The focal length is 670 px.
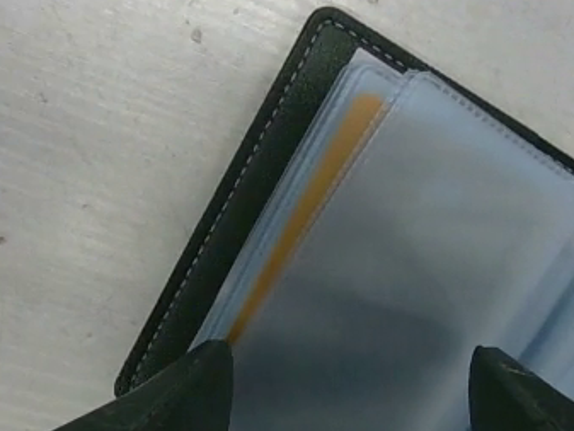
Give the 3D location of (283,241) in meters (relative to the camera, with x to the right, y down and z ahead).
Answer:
(0.000, 0.006, 0.151)

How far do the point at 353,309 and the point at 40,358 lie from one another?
7.6 cm

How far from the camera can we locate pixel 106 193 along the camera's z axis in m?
0.158

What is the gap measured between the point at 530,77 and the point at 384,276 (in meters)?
0.058

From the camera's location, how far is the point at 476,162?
147 mm

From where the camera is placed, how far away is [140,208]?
0.159 meters

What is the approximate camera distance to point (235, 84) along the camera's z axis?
6.08 inches

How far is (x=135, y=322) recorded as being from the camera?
16.4cm

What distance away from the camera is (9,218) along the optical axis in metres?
0.159

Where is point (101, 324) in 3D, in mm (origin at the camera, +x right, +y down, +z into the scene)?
(-44, 26, 164)

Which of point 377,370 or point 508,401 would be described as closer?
point 508,401

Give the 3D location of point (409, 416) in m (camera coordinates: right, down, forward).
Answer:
(0.030, 0.049, 0.157)

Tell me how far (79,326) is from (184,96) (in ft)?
0.196

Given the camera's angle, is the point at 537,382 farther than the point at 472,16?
No

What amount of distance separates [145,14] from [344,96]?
4.6cm

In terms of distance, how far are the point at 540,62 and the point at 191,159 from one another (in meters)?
0.084

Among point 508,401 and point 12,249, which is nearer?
point 508,401

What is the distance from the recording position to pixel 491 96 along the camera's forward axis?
0.155 meters

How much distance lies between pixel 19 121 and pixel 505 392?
0.117 metres

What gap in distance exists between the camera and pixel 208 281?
157mm

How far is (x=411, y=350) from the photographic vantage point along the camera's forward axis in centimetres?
15.4
